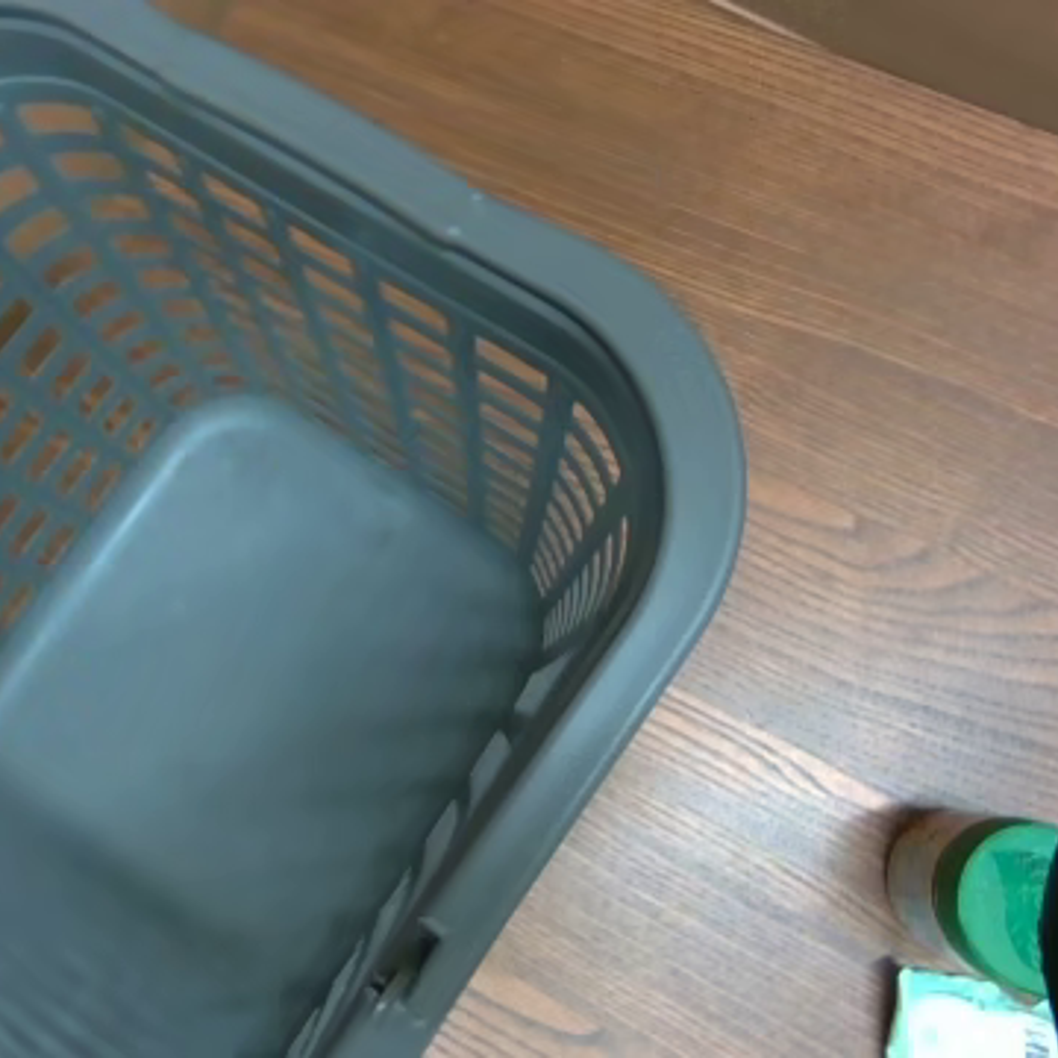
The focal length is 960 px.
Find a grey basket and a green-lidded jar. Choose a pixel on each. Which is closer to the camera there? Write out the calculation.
Grey basket: pixel (136, 468), depth: about 50.2 cm
Green-lidded jar: pixel (968, 868), depth: about 37.7 cm
Compare the depths: 37.7 < 50.2
Closer to the camera: green-lidded jar
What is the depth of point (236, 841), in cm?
46.4
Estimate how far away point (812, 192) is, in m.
0.543
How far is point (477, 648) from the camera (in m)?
0.474
